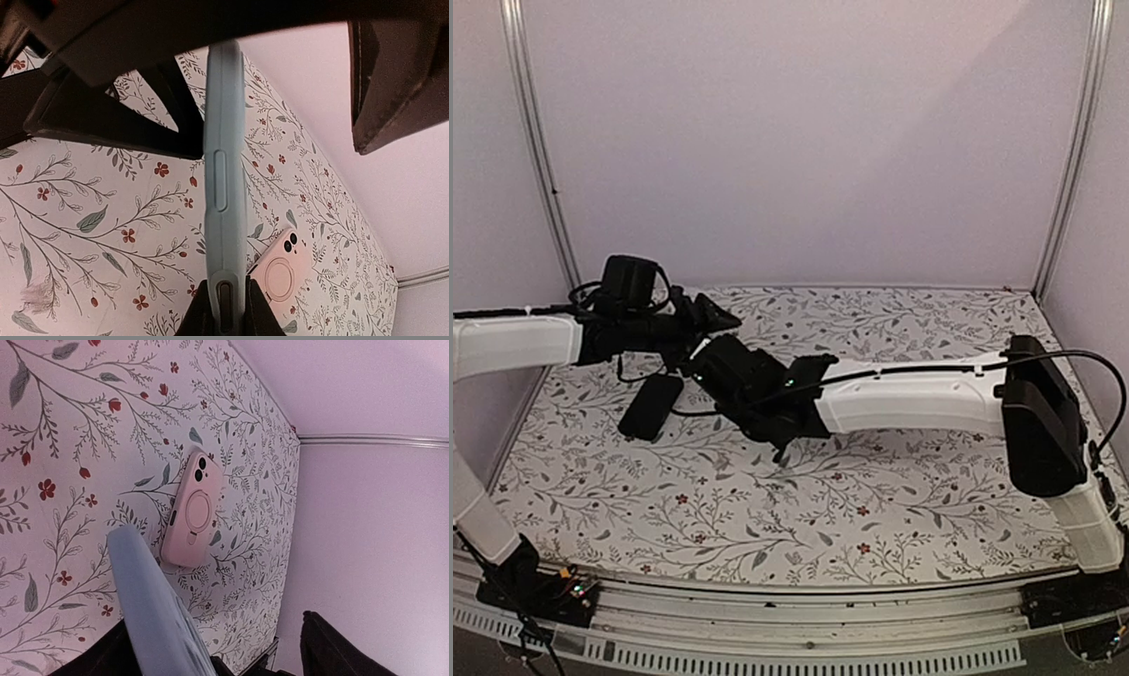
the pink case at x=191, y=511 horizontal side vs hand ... left
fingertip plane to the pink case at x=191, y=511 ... 21cm
